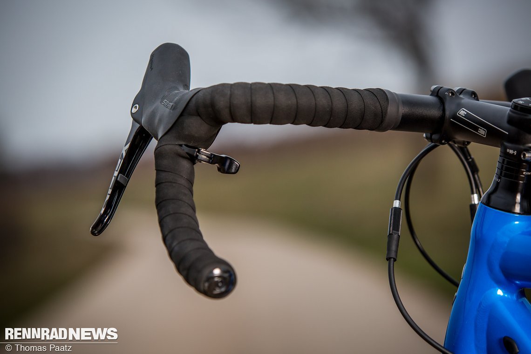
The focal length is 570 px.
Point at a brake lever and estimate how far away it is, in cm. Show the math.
Position in the image: (122, 175)
Edges: (95, 235), (142, 127)
Span in pixels = √((142 − 95)² + (235 − 127)²) = 118 px
Physical span ≈ 11.3 cm
Depth = focal length × physical span ÷ span in pixels = 570 × 11.3 ÷ 118 = 54.6 cm
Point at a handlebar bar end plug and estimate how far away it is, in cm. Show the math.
Position in the image: (219, 282)
Edges: (205, 294), (233, 270)
Span in pixels = √((233 − 205)² + (294 − 270)²) = 37 px
Physical span ≈ 2.5 cm
Depth = focal length × physical span ÷ span in pixels = 570 × 2.5 ÷ 37 = 38.5 cm
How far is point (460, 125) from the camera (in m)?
0.503
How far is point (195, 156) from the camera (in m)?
0.465
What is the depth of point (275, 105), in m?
0.451
